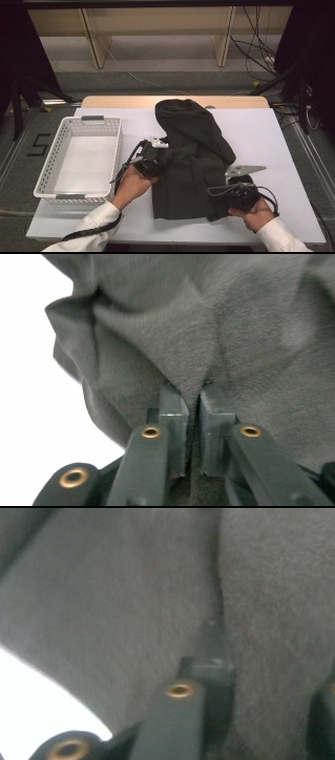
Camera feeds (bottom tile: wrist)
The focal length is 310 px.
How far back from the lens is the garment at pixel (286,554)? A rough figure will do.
~0.09 metres
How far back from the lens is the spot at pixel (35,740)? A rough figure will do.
~0.19 metres
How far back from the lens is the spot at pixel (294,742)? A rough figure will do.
~0.08 metres
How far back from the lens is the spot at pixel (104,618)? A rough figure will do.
~0.18 metres
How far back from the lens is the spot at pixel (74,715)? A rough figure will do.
~0.19 metres
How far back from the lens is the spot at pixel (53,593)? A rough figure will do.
~0.20 metres
